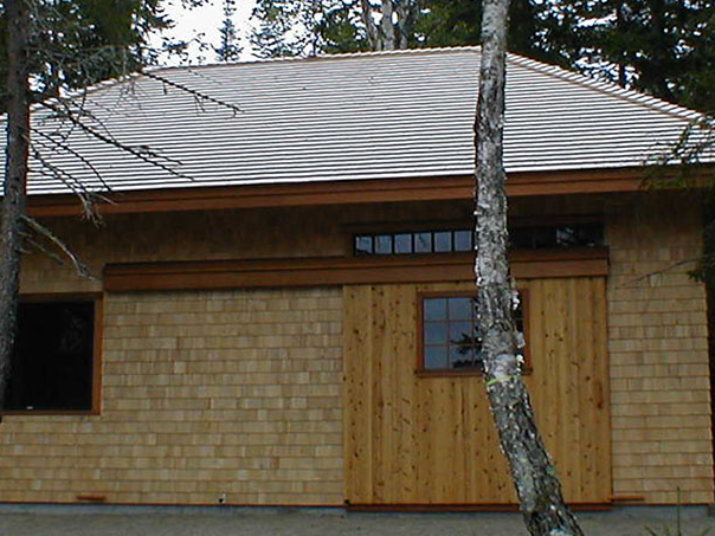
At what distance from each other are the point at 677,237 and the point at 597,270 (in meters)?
0.85

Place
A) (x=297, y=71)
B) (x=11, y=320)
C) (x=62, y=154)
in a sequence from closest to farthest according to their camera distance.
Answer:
(x=11, y=320)
(x=62, y=154)
(x=297, y=71)

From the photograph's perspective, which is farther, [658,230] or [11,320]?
[658,230]

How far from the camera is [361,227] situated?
999 centimetres

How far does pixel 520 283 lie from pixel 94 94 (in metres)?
6.78

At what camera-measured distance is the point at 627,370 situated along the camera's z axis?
9.43 meters

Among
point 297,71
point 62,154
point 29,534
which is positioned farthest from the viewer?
point 297,71

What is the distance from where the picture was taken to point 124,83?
24.9 ft

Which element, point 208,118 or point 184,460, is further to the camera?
point 208,118

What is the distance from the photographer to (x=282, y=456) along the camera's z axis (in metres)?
9.88

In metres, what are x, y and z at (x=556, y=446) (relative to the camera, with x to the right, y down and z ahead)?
(1.90, 1.70, 9.40)

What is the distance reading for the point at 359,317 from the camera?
983 cm

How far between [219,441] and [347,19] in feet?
56.6

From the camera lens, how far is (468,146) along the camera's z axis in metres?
10.0

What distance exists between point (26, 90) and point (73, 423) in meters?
4.02

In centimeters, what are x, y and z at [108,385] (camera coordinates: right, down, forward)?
(-256, 120, 1029)

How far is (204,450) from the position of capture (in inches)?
395

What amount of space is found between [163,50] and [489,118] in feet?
9.29

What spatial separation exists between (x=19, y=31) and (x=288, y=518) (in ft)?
16.4

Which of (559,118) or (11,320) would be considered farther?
(559,118)

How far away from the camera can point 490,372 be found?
20.7 ft

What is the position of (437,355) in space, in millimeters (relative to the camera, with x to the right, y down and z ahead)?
(781, 856, 9707)

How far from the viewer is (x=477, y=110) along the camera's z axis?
265 inches
